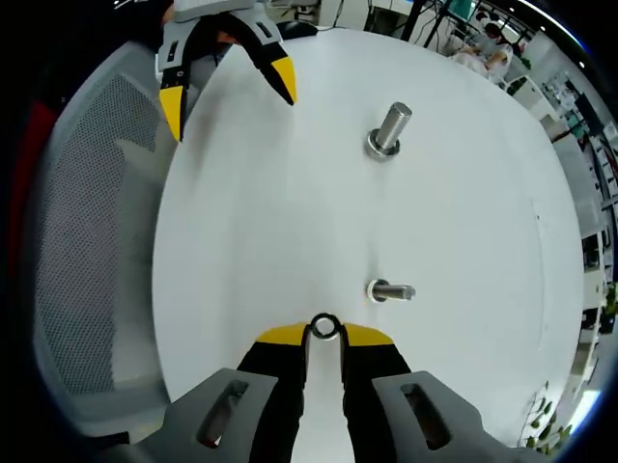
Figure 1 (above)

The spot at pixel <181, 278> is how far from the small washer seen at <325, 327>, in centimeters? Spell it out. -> Fourteen centimetres
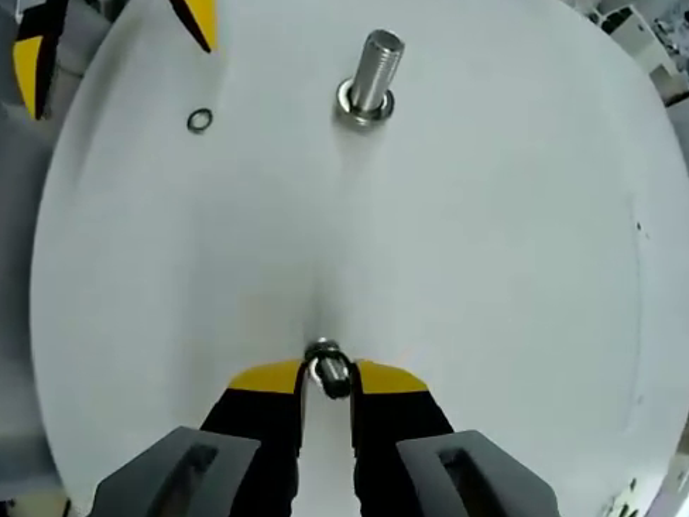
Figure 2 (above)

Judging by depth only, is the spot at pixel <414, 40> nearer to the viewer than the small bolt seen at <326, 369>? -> No
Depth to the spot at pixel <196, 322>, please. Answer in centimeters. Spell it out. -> Fourteen centimetres
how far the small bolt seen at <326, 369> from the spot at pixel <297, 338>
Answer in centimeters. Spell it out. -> Three centimetres
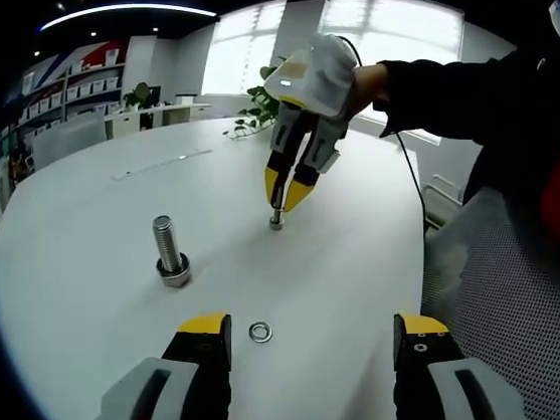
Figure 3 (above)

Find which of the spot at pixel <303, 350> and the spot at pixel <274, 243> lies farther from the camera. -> The spot at pixel <274, 243>
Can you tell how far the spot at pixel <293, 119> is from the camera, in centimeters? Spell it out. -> Twenty-three centimetres
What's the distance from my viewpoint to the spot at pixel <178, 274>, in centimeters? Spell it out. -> Eighteen centimetres
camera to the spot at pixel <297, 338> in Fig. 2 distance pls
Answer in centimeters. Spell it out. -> Fifteen centimetres
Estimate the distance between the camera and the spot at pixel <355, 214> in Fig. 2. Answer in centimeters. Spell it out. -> Seventeen centimetres
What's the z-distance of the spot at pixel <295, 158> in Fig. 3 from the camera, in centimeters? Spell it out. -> Twenty-six centimetres
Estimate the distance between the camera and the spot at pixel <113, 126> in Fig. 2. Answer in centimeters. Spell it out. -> Fifteen centimetres
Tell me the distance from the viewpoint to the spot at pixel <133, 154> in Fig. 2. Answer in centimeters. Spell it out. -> Fifteen centimetres
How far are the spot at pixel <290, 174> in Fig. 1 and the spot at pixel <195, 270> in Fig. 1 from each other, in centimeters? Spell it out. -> Thirteen centimetres
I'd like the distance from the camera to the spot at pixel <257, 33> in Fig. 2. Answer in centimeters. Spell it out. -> Seventeen centimetres
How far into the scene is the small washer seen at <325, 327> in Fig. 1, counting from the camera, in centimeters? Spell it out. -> Thirteen centimetres
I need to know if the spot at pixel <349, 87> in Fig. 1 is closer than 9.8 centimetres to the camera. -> No
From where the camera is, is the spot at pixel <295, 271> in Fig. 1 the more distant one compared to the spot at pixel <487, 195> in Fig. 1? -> No
